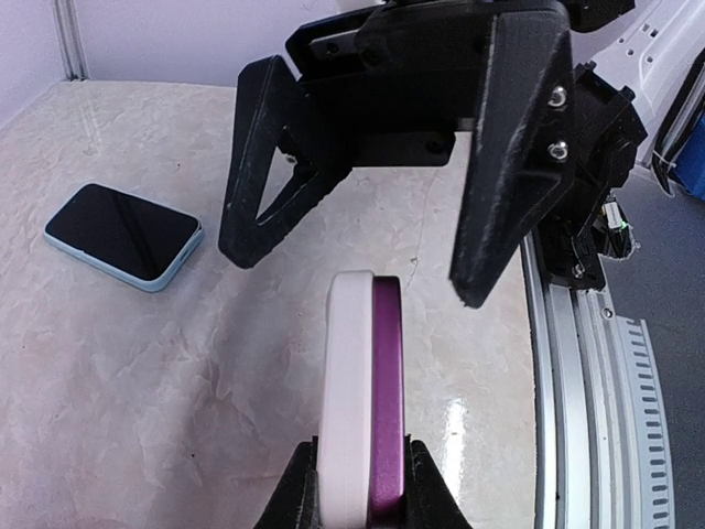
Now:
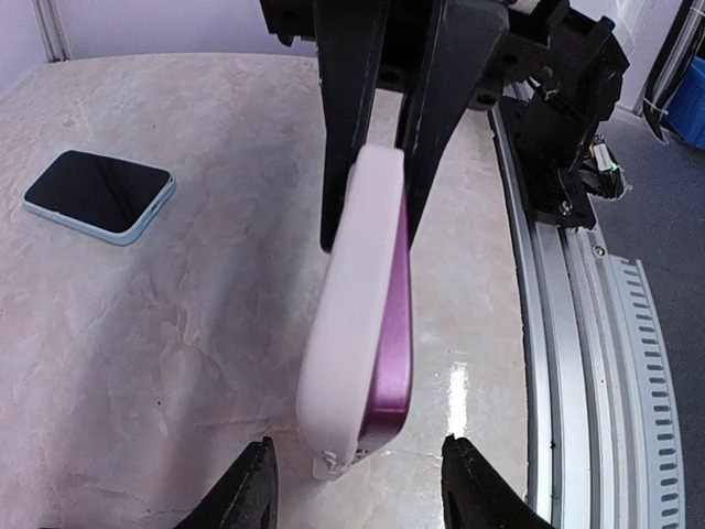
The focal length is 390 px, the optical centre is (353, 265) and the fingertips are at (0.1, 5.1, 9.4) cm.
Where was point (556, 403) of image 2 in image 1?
[562, 458]
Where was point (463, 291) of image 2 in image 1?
[481, 353]
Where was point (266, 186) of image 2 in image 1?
[294, 241]
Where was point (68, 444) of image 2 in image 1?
[99, 490]
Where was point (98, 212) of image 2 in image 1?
[124, 254]
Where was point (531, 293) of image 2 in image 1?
[543, 354]
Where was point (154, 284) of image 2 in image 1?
[185, 336]
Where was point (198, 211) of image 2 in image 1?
[227, 262]
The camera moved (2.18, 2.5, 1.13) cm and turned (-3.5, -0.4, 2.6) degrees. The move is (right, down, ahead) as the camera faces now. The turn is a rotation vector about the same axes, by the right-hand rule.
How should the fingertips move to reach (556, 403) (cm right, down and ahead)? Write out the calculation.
Match in image 1: (562, 458)
Lens distortion: too large to triangulate
Depth ≈ 20.9 cm
Right of the camera ≈ 12.6 cm
Down from the camera ≈ 8.6 cm
From the fingertips = (right, down, depth) - fingertips = (12.6, 8.6, 20.9) - (0.1, 5.1, 9.4) = (12.5, 3.5, 11.5) cm
Is that point where the fingertips would close? no
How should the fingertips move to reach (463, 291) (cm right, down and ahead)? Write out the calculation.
Match in image 1: (481, 353)
Lens distortion: too large to triangulate
Depth ≈ 25.3 cm
Right of the camera ≈ 7.3 cm
Down from the camera ≈ 1.8 cm
From the fingertips = (right, down, depth) - fingertips = (7.3, 1.8, 25.3) - (0.1, 5.1, 9.4) = (7.2, -3.3, 15.9) cm
Is that point where the fingertips would close? no
